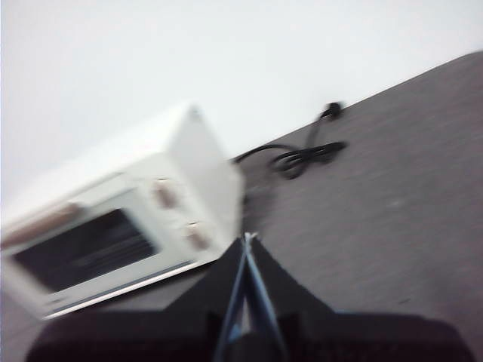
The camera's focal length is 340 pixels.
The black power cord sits 0.569 m from the camera.
